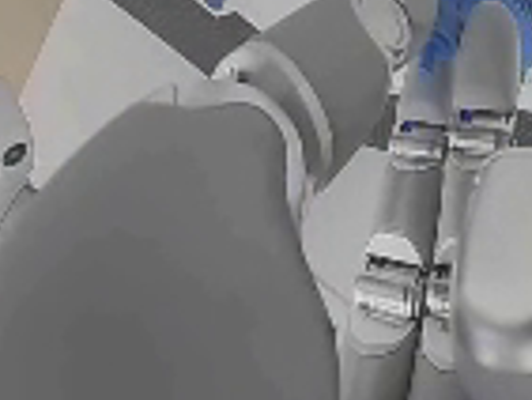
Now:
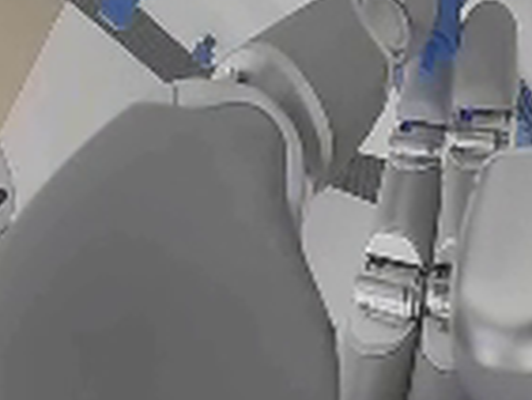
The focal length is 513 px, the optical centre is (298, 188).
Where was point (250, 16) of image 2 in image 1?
out of view
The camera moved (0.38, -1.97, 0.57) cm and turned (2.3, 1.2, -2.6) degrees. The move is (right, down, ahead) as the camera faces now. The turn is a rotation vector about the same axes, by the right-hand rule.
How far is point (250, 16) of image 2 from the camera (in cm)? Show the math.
Same point in image 1: out of view, so can't triangulate
Depth ≈ 24.2 cm
